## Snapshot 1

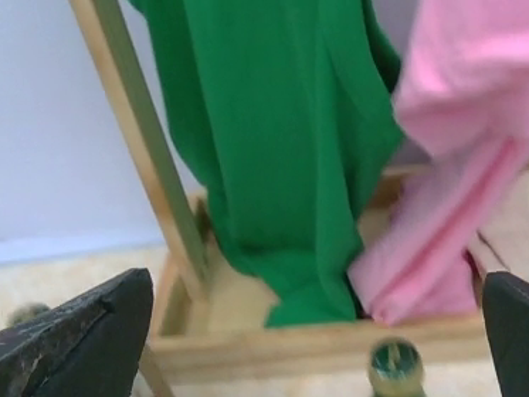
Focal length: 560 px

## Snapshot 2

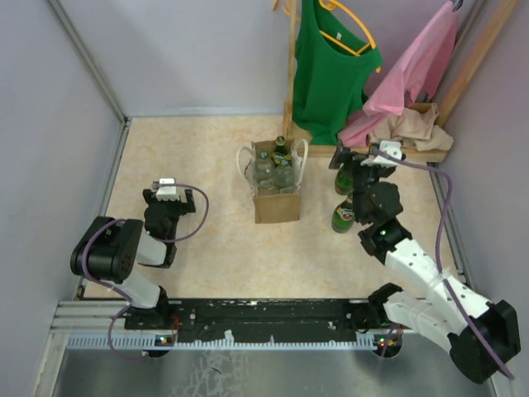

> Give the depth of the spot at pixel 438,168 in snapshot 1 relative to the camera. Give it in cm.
About 36.9 cm.
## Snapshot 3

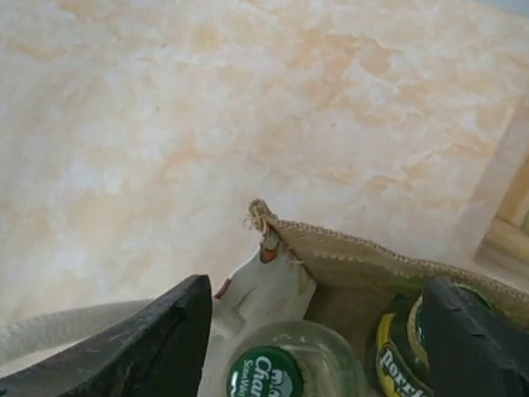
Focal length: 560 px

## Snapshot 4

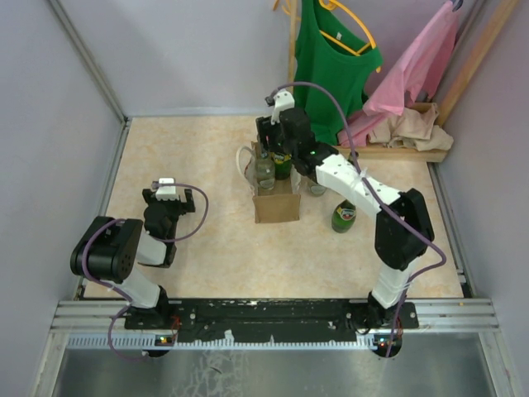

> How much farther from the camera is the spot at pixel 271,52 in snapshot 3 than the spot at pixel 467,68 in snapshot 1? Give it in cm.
20.2 cm.
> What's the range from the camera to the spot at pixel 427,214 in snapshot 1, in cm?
About 37.1 cm.
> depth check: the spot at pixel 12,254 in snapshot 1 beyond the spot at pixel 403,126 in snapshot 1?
Yes.
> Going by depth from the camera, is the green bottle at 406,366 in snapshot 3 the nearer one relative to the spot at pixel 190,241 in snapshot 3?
Yes.
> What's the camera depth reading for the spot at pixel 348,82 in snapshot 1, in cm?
About 31.7 cm.
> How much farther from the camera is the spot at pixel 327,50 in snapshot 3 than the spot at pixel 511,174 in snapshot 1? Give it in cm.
10.3 cm.
